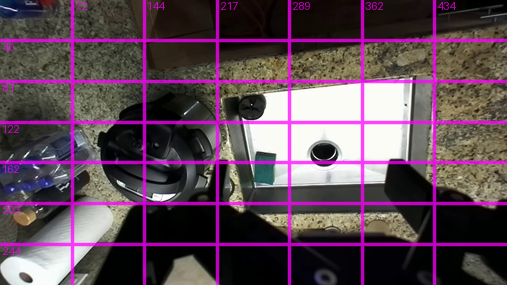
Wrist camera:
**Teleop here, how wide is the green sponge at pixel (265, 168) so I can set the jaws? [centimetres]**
7.3

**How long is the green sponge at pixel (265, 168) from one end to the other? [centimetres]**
11.3

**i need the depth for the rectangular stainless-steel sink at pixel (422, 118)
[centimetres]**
78.5

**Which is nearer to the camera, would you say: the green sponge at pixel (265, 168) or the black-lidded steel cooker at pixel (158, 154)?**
black-lidded steel cooker

